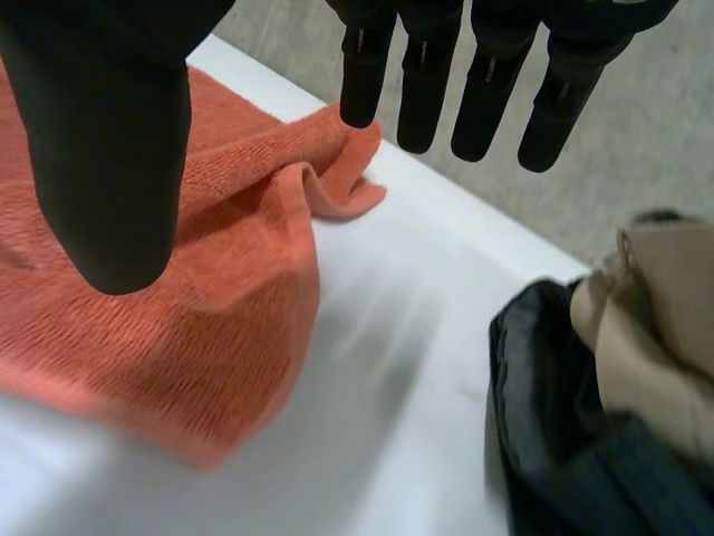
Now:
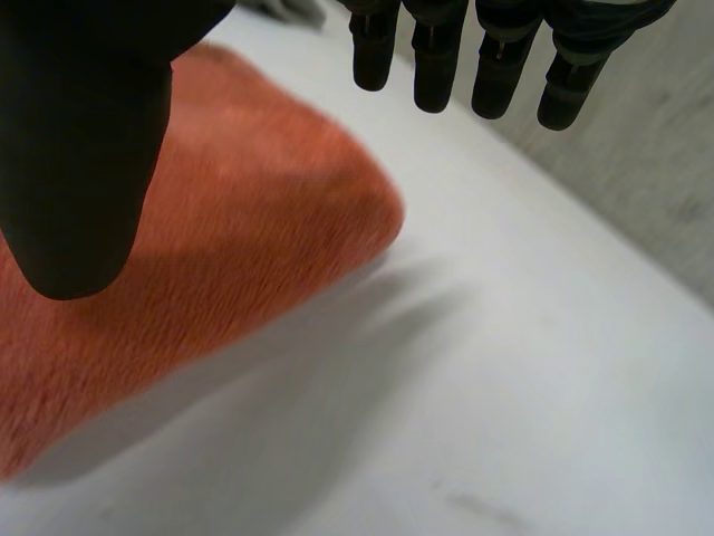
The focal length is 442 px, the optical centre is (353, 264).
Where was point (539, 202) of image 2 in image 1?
[259, 96]
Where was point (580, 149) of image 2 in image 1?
[305, 44]
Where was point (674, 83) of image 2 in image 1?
out of view
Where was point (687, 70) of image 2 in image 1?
out of view
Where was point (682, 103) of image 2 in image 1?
out of view
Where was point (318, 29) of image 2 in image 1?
out of view
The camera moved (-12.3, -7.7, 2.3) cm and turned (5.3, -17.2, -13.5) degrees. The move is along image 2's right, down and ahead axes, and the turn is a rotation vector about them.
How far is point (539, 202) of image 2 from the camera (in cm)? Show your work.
In image 1: (259, 96)
Lens distortion: small
With the camera's turn undone = (259, 96) rotated by (-5.3, 17.2, 13.5) degrees = (428, 141)
Disparity in x = 428 - 539 = -111 px
Pixels from centre = 428 - 353 = 75 px
Depth = (focal length * move right - pixels from centre * move ahead) / disparity = (442 * (-12.3) - 75 * 2.3) / (-111) = (-5436.6 - 172.5) / (-111) = -5609.1 / (-111) = 50.5 cm
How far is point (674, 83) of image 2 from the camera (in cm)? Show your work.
In image 1: out of view, so can't triangulate
Depth ~ 50.5 cm
